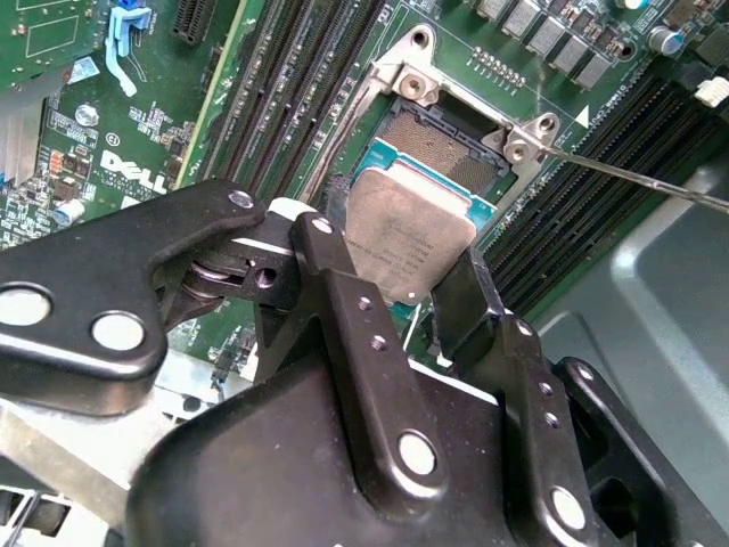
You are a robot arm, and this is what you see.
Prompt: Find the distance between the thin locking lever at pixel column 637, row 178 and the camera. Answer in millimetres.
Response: About 125 millimetres

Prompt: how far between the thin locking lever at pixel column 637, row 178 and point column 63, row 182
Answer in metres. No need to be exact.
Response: About 0.20 metres

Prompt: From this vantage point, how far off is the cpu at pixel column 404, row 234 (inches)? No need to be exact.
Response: About 6 inches

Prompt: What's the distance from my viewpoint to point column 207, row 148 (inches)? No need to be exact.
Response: About 7 inches

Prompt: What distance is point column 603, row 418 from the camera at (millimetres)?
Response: About 103 millimetres

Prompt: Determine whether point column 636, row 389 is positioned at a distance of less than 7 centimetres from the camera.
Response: No

